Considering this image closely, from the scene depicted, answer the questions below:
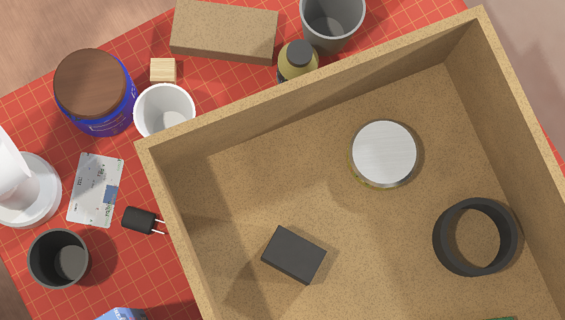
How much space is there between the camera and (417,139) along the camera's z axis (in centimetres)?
107.7

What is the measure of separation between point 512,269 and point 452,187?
123 millimetres

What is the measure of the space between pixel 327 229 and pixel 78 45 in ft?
2.929

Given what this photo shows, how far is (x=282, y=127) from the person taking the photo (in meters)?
1.074

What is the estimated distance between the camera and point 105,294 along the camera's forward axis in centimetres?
103.4

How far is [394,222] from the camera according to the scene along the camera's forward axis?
3.471ft

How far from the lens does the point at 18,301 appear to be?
1.656 metres

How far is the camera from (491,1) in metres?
1.410

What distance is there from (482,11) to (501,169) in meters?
0.209

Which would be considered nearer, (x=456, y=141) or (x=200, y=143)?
(x=200, y=143)

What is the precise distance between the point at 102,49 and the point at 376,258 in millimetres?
427

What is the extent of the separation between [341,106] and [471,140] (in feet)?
0.547

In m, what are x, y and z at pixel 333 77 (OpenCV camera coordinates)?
(0.054, -0.089, 0.927)

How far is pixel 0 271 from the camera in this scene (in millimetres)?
1665

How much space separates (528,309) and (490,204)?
141 mm

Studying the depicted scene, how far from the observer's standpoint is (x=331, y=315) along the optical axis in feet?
3.398

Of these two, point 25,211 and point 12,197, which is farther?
point 25,211

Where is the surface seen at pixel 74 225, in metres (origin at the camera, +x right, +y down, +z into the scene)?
(-0.251, 0.078, 1.048)

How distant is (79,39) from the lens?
1751 mm

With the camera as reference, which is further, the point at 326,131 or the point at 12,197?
the point at 326,131

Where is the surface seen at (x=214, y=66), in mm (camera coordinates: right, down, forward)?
(-86, -117, 1088)
